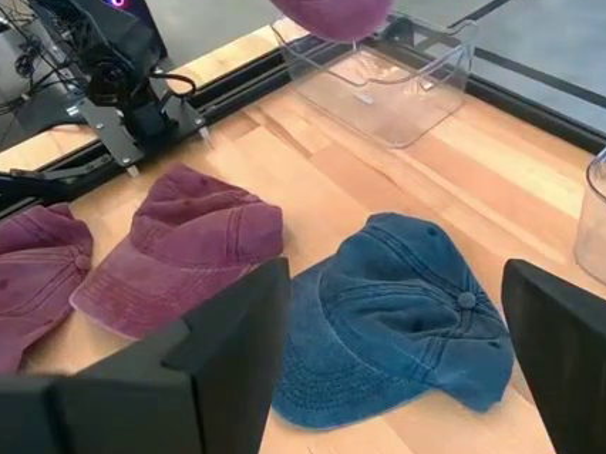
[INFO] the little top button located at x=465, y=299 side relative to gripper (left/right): Right
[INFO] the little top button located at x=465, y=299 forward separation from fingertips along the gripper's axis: 26.7 cm
